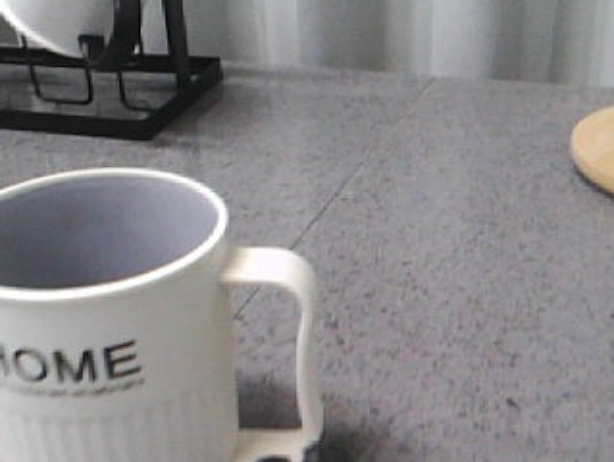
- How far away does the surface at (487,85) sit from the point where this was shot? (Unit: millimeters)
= 654
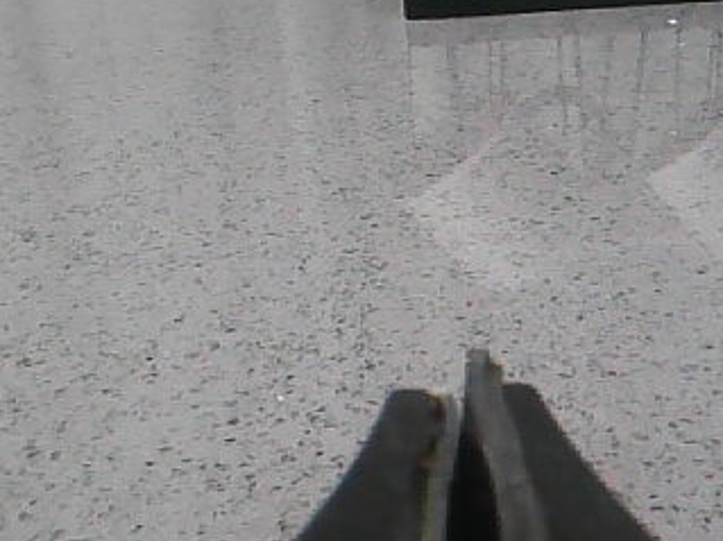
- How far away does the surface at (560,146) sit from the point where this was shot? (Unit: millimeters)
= 410
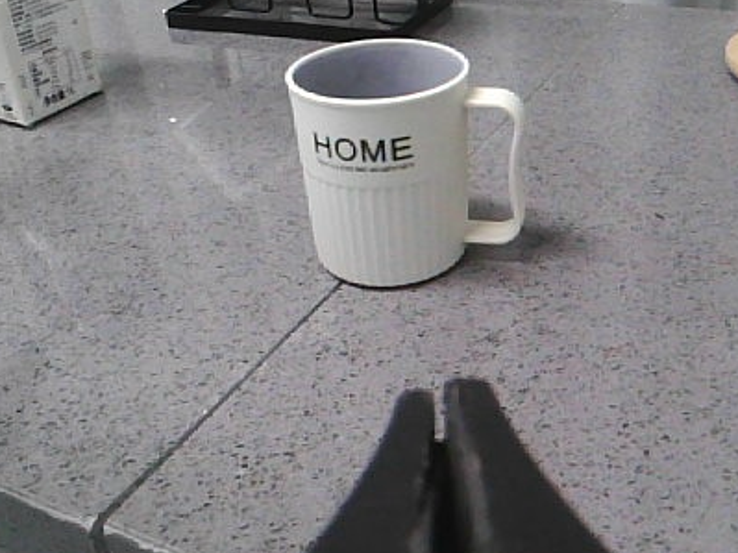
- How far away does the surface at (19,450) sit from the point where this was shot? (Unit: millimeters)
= 363
